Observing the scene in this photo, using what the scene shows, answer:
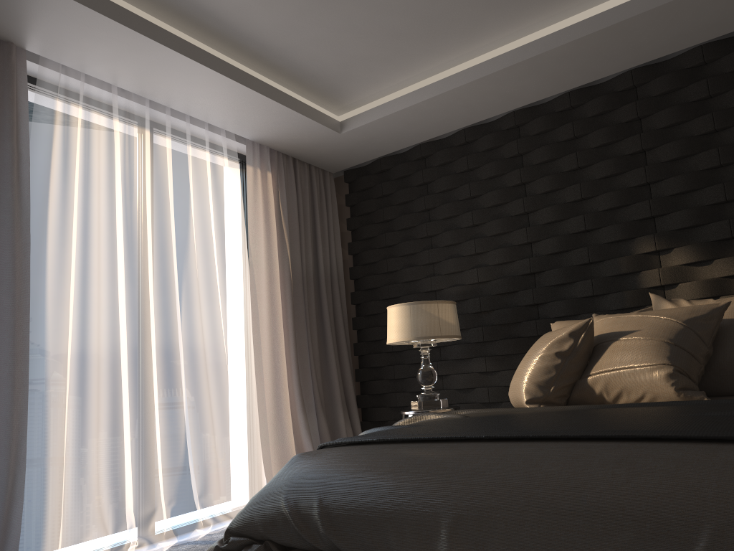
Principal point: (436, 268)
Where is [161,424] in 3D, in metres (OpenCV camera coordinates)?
(-1.53, 0.86, 3.51)

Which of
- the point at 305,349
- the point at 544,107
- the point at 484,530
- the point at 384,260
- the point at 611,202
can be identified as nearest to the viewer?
the point at 484,530

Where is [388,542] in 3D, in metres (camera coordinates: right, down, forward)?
(-0.13, 0.76, 1.75)

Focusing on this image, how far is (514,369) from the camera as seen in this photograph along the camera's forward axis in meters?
4.10

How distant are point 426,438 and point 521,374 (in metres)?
0.87

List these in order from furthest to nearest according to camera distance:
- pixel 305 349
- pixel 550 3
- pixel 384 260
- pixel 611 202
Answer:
pixel 384 260
pixel 305 349
pixel 611 202
pixel 550 3

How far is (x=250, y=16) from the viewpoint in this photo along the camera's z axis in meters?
3.23

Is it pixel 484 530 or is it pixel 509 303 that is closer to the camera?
pixel 484 530

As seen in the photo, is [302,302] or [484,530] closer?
[484,530]

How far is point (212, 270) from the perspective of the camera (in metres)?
3.92

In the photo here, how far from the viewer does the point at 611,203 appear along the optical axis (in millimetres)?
3732

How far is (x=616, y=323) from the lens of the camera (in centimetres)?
276

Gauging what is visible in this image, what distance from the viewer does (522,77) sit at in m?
3.74

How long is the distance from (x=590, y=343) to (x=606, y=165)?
4.80 ft

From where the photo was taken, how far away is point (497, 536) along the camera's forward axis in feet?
5.08

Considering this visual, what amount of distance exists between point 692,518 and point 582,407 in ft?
3.33

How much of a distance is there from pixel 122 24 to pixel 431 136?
2.18 meters

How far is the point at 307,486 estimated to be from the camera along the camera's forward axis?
202 cm

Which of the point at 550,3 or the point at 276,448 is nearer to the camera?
the point at 550,3

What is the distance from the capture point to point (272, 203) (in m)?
4.43

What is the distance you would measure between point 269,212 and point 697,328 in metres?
2.96

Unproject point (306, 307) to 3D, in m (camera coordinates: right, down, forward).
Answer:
(-0.94, 0.28, 4.58)

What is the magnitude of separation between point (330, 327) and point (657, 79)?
9.12ft
